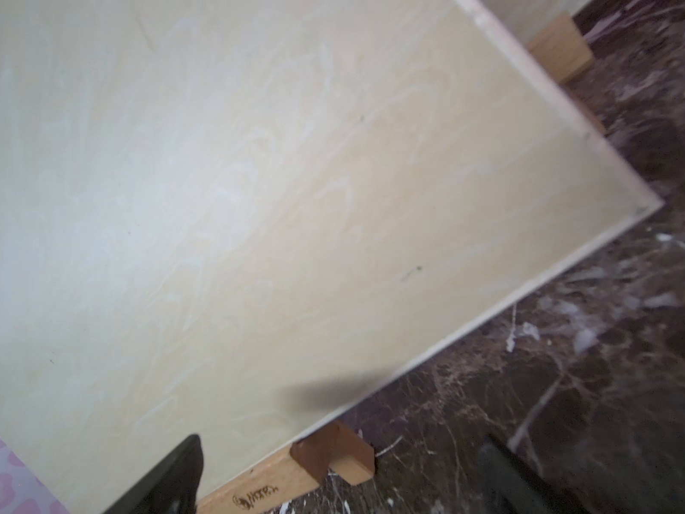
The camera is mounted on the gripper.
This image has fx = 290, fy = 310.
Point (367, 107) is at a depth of 8.0 cm.
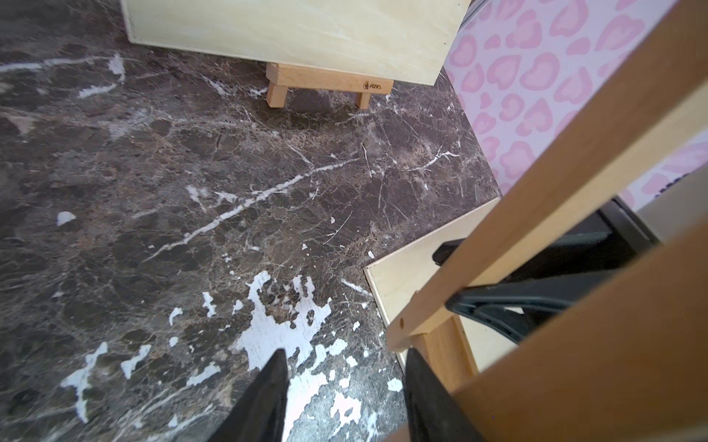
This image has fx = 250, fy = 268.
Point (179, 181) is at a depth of 23.1 cm.
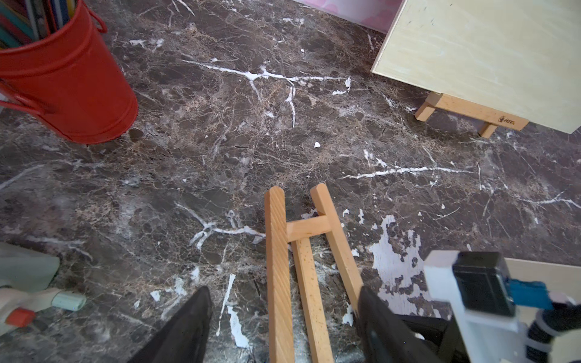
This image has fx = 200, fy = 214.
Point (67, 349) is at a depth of 17.8 cm.
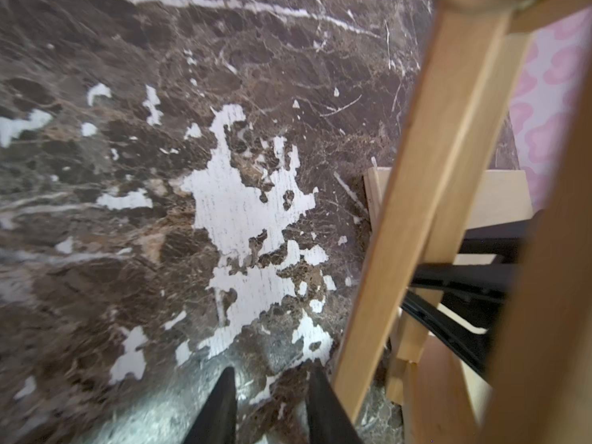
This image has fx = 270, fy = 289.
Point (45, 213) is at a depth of 10.4 cm.
